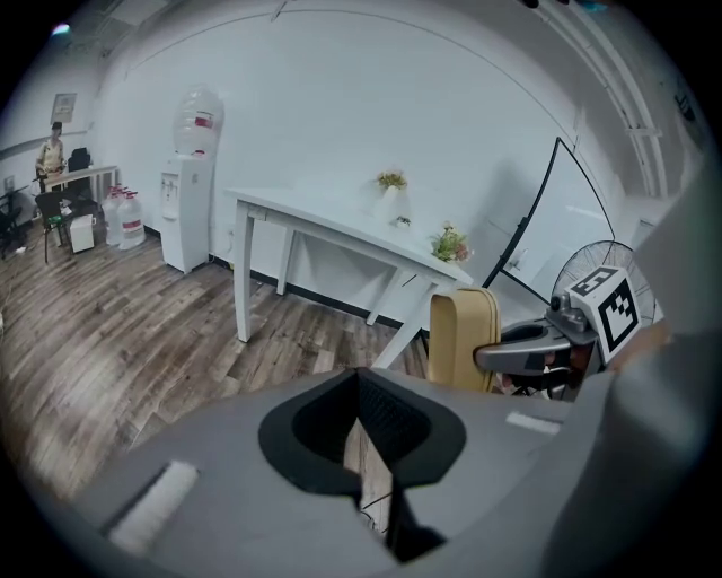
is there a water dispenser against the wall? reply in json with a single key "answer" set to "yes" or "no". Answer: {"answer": "yes"}
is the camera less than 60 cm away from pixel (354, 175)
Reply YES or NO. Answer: NO
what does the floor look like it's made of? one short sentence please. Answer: it looks like wood or wood-look planks.
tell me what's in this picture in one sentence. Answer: a fisheye view of a white-walled room with a white table holding flowers, a water cooler, a tan case held by a gripper on the right, and a person in the far background.
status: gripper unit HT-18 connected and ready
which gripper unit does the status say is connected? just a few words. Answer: unit HT-18
